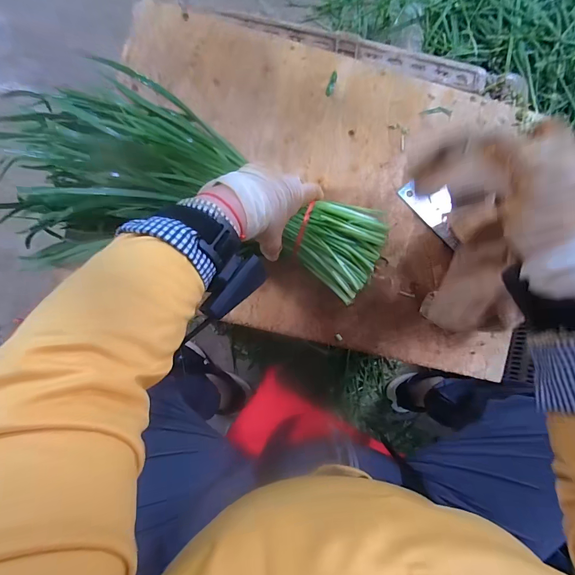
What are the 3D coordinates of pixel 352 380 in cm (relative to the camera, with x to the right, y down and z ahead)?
(15.7, 22.6, 77.4)

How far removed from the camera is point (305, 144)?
0.475m

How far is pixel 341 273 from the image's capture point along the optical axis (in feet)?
1.277

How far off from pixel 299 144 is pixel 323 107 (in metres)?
0.065

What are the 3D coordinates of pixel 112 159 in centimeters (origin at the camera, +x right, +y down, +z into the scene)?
(-18.8, -13.7, 38.5)

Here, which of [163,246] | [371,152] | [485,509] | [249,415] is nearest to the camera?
[163,246]

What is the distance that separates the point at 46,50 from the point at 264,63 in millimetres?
696

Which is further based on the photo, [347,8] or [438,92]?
[347,8]

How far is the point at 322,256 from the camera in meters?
0.390

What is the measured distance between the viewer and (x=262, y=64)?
489 millimetres

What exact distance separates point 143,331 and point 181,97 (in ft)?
1.289

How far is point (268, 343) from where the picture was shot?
79.1 centimetres

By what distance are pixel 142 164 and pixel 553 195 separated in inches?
14.95

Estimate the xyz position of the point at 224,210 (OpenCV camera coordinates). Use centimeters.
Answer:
(-5.2, -6.3, 28.8)

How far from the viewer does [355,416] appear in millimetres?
770

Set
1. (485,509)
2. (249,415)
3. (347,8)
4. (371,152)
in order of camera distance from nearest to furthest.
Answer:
(485,509)
(371,152)
(249,415)
(347,8)

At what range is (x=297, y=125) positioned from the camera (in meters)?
0.480

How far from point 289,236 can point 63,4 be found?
94.3 centimetres

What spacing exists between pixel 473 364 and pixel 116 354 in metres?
0.445

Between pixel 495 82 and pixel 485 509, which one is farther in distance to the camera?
pixel 495 82

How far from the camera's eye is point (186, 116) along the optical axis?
0.473m

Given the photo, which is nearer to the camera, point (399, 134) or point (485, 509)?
point (485, 509)

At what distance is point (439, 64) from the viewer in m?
0.510
